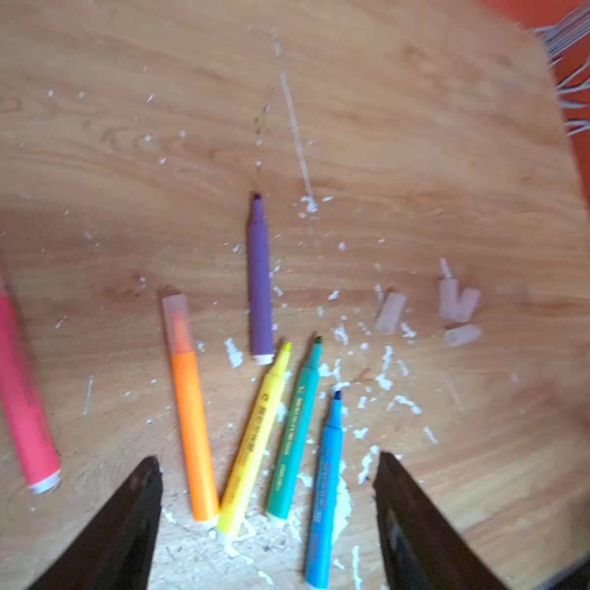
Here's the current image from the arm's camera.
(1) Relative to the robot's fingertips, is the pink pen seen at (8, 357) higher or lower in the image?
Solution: higher
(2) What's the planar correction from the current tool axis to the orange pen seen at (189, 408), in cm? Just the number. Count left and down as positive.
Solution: 4.5, 7.0
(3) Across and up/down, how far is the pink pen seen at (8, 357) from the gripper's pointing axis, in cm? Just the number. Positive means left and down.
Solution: 13.2, 2.1
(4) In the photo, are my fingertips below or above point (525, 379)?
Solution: below
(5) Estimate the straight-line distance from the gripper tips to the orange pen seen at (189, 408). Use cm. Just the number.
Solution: 12.2
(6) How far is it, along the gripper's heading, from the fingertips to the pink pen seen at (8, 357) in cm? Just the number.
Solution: 7.6
